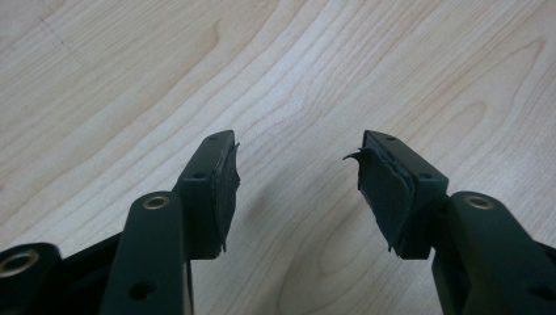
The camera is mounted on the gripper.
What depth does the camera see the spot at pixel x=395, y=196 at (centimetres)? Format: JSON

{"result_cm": 8.1}

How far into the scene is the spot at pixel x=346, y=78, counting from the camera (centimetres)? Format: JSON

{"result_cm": 14.1}

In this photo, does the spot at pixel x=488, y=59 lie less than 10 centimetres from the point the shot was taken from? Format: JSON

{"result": false}

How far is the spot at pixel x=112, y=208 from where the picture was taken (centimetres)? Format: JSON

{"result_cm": 12.5}

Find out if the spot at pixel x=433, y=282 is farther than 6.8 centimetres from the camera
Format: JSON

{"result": true}

